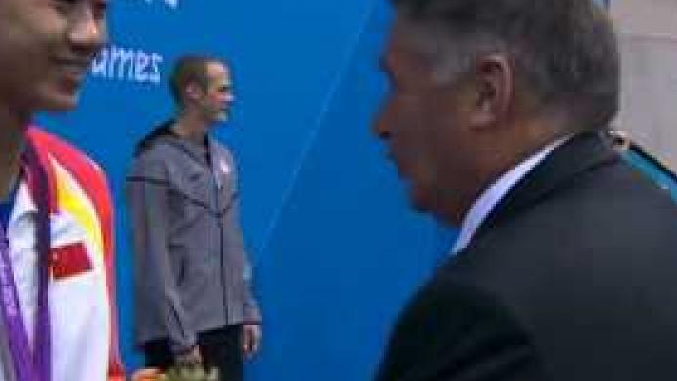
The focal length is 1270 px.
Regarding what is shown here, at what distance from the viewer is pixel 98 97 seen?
380 centimetres

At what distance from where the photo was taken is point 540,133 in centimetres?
111

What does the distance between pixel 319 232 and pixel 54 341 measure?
3821mm

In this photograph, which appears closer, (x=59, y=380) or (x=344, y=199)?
(x=59, y=380)

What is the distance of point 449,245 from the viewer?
6.53 m

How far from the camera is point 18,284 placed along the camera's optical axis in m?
1.41

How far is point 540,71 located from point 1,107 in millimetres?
631

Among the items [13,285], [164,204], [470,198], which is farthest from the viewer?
[164,204]

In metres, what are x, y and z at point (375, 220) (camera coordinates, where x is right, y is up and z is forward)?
(0.17, -0.14, 5.82)

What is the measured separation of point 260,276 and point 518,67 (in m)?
3.75

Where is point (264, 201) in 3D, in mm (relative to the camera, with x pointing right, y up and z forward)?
(-279, -40, 4796)

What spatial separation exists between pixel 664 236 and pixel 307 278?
4.17 m

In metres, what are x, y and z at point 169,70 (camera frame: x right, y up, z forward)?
(-0.56, 0.40, 4.19)

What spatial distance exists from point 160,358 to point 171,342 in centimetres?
13

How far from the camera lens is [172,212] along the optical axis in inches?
142

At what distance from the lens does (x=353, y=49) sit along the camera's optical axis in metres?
5.46

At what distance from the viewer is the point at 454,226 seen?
124 cm

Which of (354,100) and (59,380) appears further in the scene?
(354,100)

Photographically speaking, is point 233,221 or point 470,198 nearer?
point 470,198

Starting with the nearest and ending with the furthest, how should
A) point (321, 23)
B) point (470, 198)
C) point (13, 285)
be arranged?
1. point (470, 198)
2. point (13, 285)
3. point (321, 23)

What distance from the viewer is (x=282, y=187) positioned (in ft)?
16.1

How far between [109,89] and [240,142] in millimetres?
865

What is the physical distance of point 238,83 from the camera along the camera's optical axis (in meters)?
4.62
